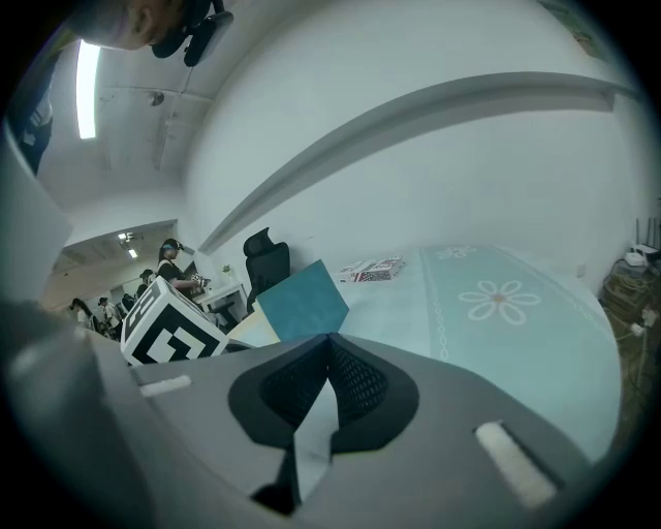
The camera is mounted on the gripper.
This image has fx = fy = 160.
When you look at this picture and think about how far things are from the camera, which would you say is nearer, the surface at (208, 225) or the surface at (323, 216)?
The surface at (323, 216).

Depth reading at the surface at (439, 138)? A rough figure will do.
588 mm.

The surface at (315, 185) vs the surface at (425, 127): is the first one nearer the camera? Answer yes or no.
No.

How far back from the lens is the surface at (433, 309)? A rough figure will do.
273 mm.

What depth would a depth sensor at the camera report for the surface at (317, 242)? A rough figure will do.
1129 mm.

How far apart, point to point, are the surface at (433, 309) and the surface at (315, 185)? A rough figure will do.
1008 mm.

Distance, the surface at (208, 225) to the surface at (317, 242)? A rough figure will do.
1643 mm.

